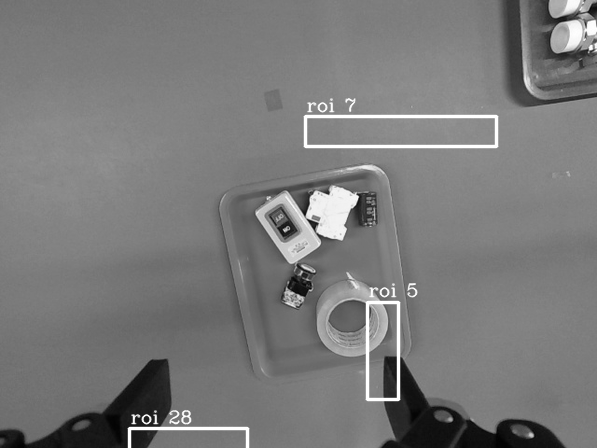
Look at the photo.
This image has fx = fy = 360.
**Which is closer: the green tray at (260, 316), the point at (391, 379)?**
point at (391, 379)

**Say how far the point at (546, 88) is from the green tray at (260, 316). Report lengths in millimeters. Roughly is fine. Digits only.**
583

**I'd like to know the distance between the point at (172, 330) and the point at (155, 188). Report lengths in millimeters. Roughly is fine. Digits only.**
242

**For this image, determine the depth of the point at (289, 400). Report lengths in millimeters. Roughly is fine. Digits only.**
636

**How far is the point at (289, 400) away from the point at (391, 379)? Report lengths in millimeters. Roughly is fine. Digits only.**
563

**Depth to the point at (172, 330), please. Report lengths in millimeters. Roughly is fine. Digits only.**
612

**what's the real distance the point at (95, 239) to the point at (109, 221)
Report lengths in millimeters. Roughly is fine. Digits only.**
39

